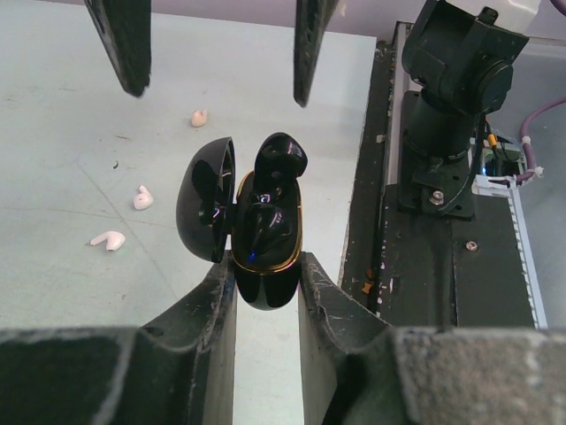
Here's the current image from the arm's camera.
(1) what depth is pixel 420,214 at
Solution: approximately 36.0 cm
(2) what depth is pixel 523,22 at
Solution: approximately 28.3 cm
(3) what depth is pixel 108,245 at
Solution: approximately 32.8 cm
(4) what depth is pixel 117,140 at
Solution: approximately 43.1 cm
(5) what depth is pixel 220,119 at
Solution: approximately 45.9 cm
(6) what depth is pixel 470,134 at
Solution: approximately 37.0 cm
